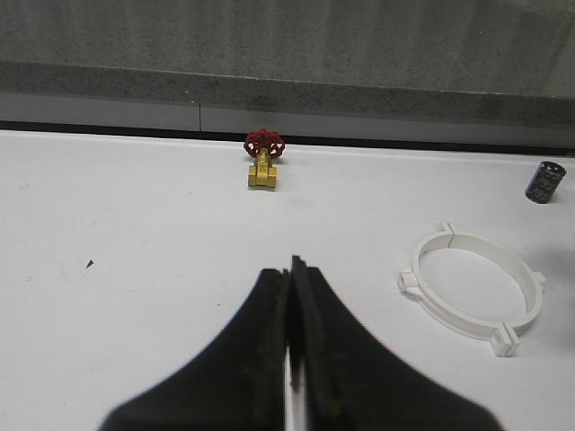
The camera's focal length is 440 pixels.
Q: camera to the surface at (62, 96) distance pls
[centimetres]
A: 55.9 centimetres
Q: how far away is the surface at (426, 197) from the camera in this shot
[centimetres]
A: 55.8 centimetres
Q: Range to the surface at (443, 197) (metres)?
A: 0.561 metres
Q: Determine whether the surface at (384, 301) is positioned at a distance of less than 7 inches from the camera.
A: no
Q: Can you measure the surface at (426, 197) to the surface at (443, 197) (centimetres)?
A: 2.3 centimetres
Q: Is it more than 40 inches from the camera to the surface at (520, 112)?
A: no
